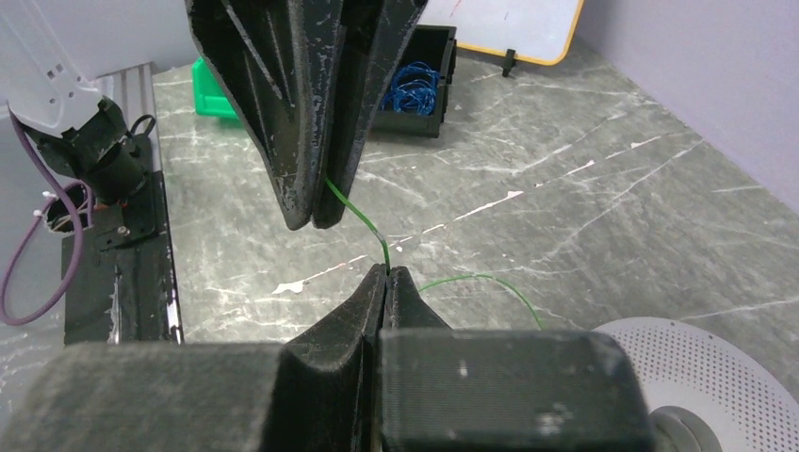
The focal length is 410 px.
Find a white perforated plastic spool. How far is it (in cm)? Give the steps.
Pixel: (703, 380)
Endpoints: (666, 417), (741, 351)
Size in the image = √((741 - 666)² + (417 - 351)²) = 100 px
Physical size ≈ 8.3 cm
Depth = focal length · physical size / size in the image = 410 · 8.3 / 100 = 34.0 cm
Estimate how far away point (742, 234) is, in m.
0.472
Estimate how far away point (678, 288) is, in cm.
44.0
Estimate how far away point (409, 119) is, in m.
0.553
